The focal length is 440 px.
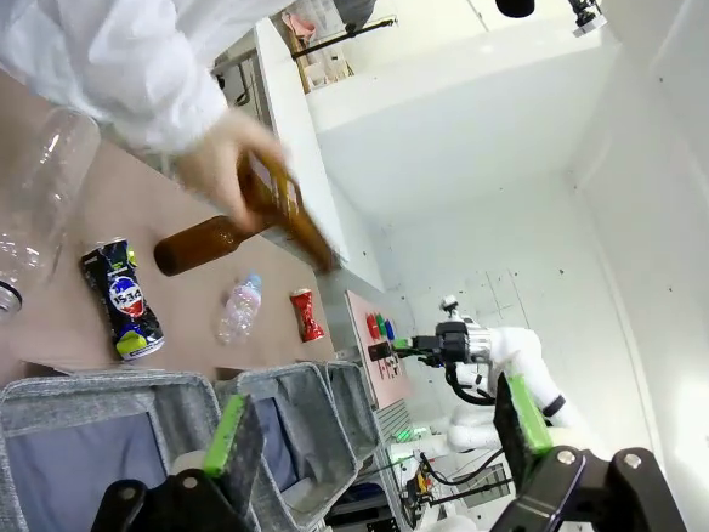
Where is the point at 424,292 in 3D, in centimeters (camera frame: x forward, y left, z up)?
(362.0, -58.1, -21.6)

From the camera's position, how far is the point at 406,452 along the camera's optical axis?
2.048 m

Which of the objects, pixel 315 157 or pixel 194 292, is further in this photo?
pixel 315 157

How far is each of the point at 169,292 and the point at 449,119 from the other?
6.619 ft

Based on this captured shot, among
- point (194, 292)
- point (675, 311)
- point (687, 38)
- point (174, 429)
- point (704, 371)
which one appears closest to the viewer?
point (174, 429)

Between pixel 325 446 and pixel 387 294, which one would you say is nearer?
pixel 325 446

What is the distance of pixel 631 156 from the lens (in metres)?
2.252

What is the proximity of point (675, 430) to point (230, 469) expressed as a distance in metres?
3.638

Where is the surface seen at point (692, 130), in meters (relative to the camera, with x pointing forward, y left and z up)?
(1.571, -1.602, 0.658)

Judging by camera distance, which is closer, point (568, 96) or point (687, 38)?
point (687, 38)

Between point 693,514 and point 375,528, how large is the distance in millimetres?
2567

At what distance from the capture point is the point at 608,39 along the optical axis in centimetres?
176.2

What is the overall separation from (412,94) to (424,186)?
3.654 ft

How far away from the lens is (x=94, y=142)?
1.635ft

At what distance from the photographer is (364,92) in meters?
2.045

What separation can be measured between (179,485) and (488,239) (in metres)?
3.629

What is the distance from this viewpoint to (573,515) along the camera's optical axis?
0.086m

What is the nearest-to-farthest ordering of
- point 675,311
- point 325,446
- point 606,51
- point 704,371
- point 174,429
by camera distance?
point 174,429
point 325,446
point 606,51
point 704,371
point 675,311

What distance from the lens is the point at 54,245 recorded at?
1.274 ft

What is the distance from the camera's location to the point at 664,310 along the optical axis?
2.398 m

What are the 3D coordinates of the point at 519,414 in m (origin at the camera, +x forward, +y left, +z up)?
(0.115, -0.047, -0.043)

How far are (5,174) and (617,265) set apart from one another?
3612 mm

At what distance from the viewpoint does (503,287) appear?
135.90 inches
